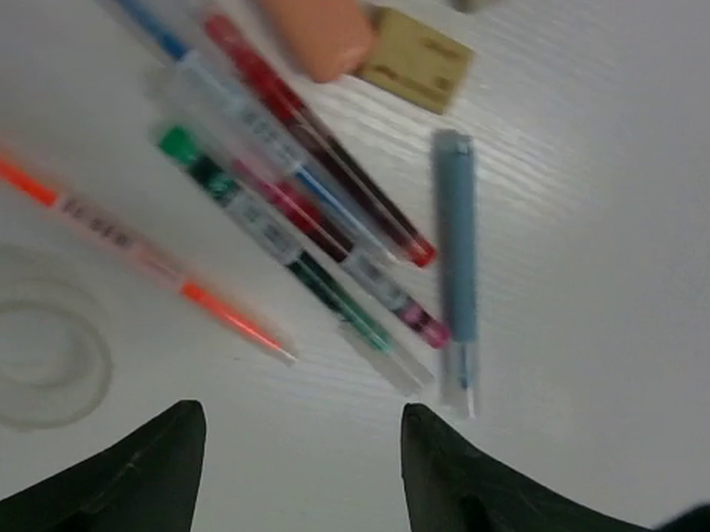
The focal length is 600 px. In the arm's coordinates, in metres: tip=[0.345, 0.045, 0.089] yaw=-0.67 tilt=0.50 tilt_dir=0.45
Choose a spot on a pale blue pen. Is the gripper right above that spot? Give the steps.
Pale blue pen: pixel (451, 146)
Where the gripper would land: (256, 297)
Gap right in the picture ~ 0.070 m
Gap up in the picture ~ 0.052 m
Picture right, in the arm's axes = (cos(yaw), sin(yaw)) = (cos(-0.67), sin(-0.67)) = (0.784, -0.621)
Picture up, in the arm's axes = (-sin(yaw), cos(yaw)) = (0.621, 0.784)
Move = gap right * picture right + gap up * picture up = 0.070 * (0.784, -0.621) + 0.052 * (0.621, 0.784) = (0.087, -0.003) m
Goal = tip + move = (0.345, 0.045) + (0.087, -0.003) = (0.432, 0.042) m
Distance to move = sqrt(0.087**2 + (-0.003)**2) = 0.087 m
Lined up (within 0.02 m)? 0.087 >= 0.02, so no
